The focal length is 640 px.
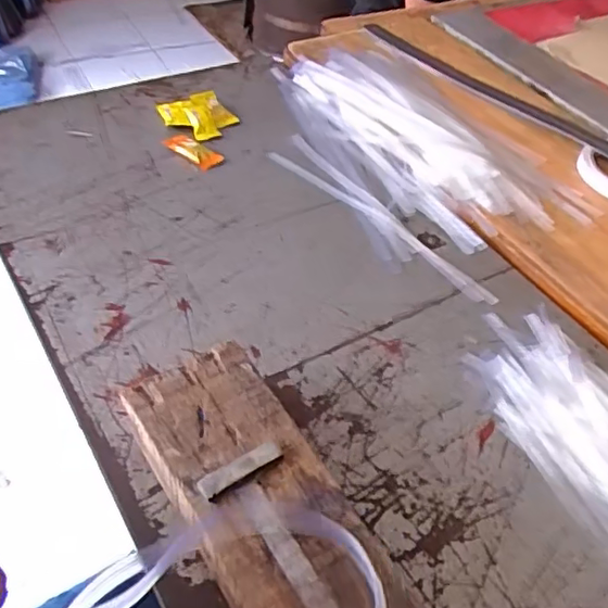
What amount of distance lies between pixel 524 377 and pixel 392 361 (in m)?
0.091

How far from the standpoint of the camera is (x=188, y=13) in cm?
254.7

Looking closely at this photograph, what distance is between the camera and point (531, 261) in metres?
0.522

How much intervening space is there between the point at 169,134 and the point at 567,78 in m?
0.481

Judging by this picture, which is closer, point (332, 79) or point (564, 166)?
point (564, 166)

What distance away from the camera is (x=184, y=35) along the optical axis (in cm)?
252.3

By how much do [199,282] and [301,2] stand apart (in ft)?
6.567

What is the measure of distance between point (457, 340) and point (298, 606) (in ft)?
0.762

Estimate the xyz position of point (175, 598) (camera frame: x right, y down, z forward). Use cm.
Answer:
(-6.5, 14.9, 32.9)

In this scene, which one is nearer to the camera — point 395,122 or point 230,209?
point 230,209

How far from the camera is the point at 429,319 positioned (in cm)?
47.2

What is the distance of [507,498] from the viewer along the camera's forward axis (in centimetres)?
38.2

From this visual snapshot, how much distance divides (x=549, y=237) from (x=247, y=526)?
366 mm

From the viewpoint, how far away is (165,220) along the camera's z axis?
1.697ft

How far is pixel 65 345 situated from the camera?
16.71 inches

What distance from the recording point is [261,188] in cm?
56.4

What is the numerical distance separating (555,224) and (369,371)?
0.239m

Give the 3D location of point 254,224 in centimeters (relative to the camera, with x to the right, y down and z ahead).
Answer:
(-4.1, -6.6, 53.3)

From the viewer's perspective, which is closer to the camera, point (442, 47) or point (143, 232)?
point (143, 232)

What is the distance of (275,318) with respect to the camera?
0.458 metres

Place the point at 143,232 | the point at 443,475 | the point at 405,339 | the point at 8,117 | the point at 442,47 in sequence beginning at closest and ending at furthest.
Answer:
the point at 443,475 → the point at 405,339 → the point at 143,232 → the point at 8,117 → the point at 442,47

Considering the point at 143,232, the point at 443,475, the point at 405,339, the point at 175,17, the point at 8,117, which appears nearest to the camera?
the point at 443,475

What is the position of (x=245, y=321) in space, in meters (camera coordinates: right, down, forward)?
(-0.041, 0.013, 0.454)
